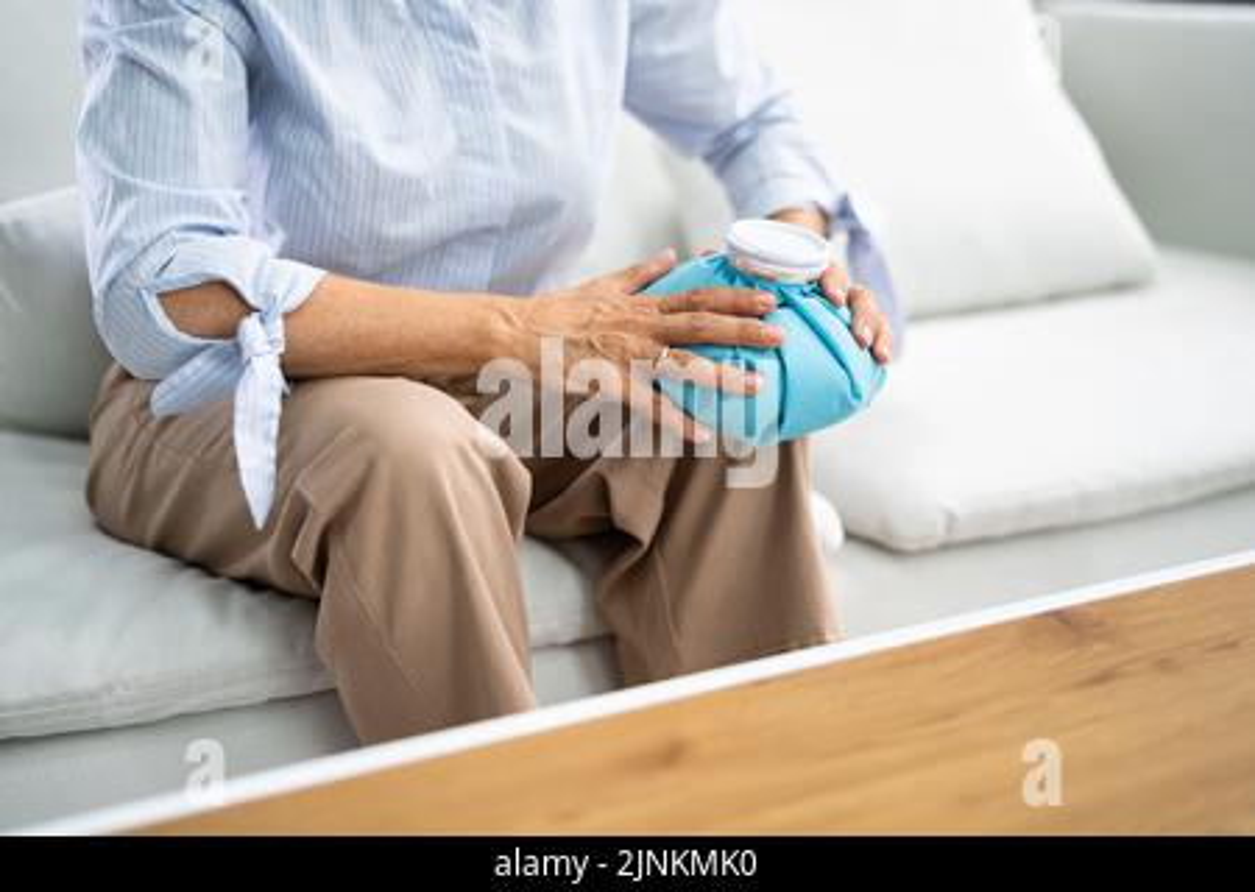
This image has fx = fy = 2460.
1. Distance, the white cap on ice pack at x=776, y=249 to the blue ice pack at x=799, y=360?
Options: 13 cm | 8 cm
8 cm
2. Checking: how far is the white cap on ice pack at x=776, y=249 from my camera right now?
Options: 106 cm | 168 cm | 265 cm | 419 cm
168 cm
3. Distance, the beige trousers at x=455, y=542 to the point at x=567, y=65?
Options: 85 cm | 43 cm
43 cm
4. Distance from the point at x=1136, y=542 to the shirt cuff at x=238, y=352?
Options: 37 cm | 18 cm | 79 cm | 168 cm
79 cm
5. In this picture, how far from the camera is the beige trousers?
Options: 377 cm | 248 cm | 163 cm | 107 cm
163 cm
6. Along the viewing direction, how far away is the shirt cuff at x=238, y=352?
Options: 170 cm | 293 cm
170 cm
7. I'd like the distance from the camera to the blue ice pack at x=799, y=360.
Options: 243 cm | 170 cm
170 cm
